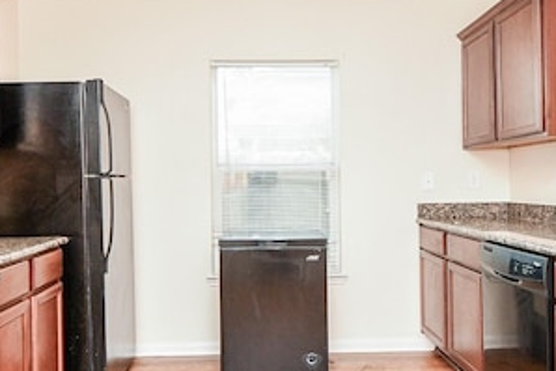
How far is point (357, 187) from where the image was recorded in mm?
3808

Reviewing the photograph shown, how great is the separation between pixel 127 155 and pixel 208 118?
62 cm

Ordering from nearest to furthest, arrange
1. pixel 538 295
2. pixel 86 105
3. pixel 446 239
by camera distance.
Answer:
pixel 538 295, pixel 86 105, pixel 446 239

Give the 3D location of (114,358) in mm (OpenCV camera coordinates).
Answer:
(-902, 954, 3062)

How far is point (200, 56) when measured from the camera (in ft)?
12.3

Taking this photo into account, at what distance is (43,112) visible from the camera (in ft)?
9.21

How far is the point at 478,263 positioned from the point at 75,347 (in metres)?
2.09

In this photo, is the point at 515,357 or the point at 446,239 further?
the point at 446,239

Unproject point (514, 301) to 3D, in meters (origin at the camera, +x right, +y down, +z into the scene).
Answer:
(1.01, 0.50, 2.44)

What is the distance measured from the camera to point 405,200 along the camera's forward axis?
12.6 feet

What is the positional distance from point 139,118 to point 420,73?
1938 millimetres

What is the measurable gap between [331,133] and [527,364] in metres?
1.95

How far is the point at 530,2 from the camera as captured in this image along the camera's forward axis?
283cm

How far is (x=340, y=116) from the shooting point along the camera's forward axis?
3.79 metres

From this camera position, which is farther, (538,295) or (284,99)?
(284,99)

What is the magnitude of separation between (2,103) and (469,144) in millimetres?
2827

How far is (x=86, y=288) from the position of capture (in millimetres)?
2825

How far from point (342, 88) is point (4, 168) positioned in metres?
2.15

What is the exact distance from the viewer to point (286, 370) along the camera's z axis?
126 inches

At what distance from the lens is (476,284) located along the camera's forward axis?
285 cm

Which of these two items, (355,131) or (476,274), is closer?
(476,274)

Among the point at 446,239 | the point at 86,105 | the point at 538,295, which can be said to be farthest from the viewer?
the point at 446,239

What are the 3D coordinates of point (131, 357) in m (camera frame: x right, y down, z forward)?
(-0.91, 1.06, 3.46)
